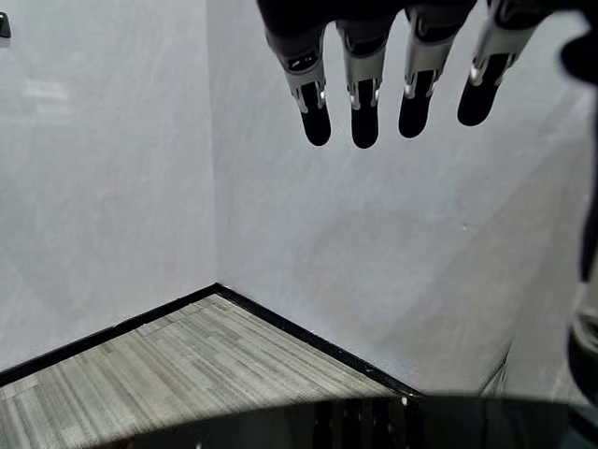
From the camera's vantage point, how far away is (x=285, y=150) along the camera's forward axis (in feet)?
2.58

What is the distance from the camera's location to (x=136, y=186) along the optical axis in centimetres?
96.4

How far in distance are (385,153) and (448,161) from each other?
137 millimetres

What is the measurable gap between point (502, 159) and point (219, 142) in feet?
2.40

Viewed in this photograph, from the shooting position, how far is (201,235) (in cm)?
96.3

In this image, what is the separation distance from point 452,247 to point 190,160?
815 millimetres

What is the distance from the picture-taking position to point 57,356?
0.83 m

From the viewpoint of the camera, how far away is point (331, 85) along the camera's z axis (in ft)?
2.38

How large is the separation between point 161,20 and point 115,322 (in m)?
1.00

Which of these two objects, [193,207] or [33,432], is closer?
[33,432]

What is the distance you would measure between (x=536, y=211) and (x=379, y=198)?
0.30 meters

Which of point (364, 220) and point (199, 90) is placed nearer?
point (364, 220)

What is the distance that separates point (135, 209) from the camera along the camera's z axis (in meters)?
0.99

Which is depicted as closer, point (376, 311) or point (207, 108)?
point (376, 311)

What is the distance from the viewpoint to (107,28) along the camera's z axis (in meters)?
0.77

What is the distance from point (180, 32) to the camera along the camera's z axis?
0.88m

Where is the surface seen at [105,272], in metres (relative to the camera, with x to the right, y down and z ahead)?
(-0.690, 0.117, 0.983)

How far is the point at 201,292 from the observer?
38.57 inches

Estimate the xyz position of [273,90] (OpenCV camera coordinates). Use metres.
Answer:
(-0.092, -0.407, 0.793)

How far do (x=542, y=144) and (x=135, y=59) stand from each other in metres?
1.05

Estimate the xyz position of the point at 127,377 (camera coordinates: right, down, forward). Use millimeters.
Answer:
(-513, 397, 820)
